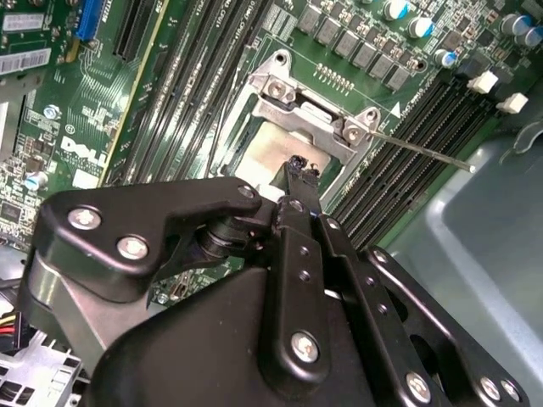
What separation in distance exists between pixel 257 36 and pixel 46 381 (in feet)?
0.856

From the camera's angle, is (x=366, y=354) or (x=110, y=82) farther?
(x=110, y=82)

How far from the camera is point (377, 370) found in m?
0.071

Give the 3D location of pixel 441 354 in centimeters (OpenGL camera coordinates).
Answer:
(4.9, -4.4, -9.5)

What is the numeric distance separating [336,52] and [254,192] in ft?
0.282

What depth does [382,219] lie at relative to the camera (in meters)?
0.208

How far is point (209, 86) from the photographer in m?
0.169

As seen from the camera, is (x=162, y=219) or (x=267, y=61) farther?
(x=267, y=61)

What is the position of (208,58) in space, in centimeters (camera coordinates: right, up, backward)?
(-3.0, 7.0, -16.3)

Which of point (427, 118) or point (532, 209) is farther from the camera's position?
point (427, 118)

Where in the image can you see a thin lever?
(425, 151)

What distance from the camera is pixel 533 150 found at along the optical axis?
0.531 ft

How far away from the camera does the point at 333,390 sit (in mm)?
65

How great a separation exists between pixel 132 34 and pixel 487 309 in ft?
0.652

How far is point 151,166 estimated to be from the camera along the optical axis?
0.624ft

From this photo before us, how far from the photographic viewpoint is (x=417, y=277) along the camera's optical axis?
0.615 ft

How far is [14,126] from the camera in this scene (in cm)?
17.6

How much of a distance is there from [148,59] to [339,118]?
0.096 metres
